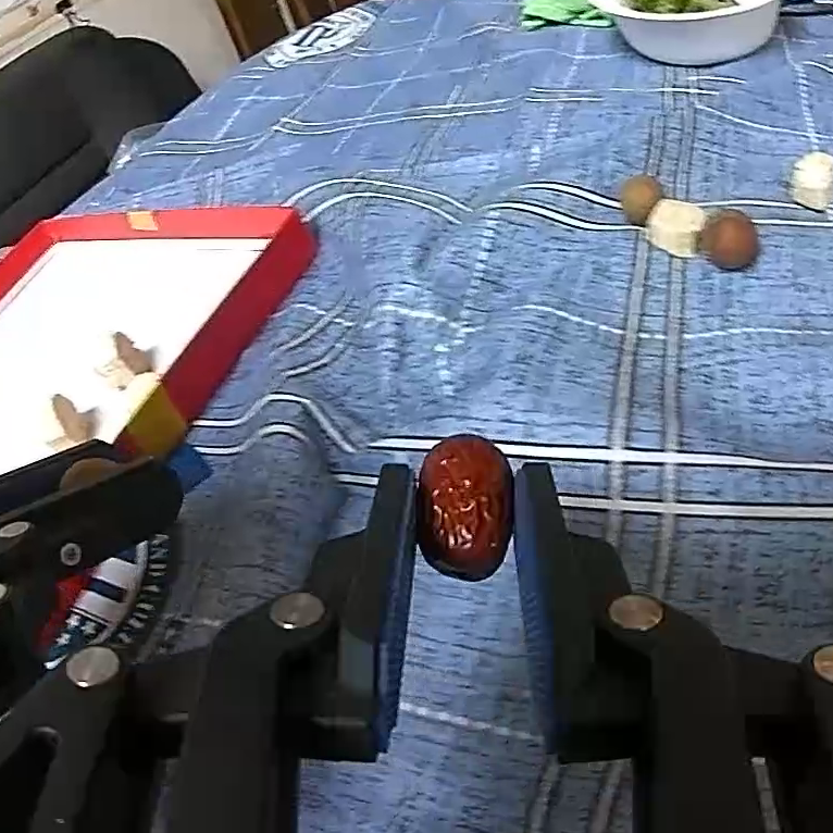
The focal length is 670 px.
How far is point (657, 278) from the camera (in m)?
0.25
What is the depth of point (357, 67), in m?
0.54
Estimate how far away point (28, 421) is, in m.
0.28
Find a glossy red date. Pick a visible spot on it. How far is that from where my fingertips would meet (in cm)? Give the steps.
Where the fingertips would meet: at (464, 502), depth ≈ 12.9 cm
Glossy red date: at (462, 505), depth ≈ 11.4 cm
Forward = object depth - fingertip depth = 11.4 - 12.9 = -1.5 cm
Right of the fingertips ≈ 0.0 cm
Down from the fingertips ≈ -0.4 cm
Distance = √(forward² + right² + down²) = √((-1.5)² + 0.0² + (-0.4)²) = 1.6 cm
